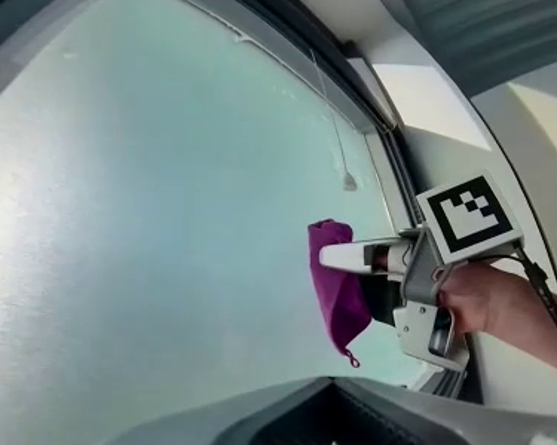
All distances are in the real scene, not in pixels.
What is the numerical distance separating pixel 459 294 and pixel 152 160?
30.6 centimetres

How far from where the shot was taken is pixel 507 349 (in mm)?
315

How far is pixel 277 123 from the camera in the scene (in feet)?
1.262

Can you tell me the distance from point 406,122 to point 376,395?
2.916ft

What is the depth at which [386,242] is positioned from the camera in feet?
0.604

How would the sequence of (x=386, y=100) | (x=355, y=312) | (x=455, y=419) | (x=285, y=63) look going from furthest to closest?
(x=386, y=100)
(x=285, y=63)
(x=355, y=312)
(x=455, y=419)

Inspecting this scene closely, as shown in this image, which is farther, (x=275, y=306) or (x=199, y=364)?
(x=275, y=306)

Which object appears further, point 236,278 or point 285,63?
point 285,63

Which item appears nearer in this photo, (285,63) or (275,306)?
(275,306)

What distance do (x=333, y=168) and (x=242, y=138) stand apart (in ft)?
0.705

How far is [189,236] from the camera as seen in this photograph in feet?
0.702

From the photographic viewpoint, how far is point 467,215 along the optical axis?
13.1 cm

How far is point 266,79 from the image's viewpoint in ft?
1.410

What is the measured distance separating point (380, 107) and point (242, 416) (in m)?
0.792

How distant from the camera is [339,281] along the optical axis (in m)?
0.225

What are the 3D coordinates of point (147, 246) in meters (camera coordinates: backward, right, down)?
(-0.185, -0.112, 0.018)

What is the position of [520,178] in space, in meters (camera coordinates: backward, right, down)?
(-0.386, 0.625, -0.155)

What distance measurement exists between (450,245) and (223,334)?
0.210m

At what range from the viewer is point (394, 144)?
0.650 metres

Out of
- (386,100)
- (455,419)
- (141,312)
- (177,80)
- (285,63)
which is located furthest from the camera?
(386,100)

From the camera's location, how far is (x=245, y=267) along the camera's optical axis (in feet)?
0.785

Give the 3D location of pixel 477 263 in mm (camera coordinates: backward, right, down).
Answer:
(-137, 164, 28)

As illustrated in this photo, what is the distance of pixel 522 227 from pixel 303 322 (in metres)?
0.601
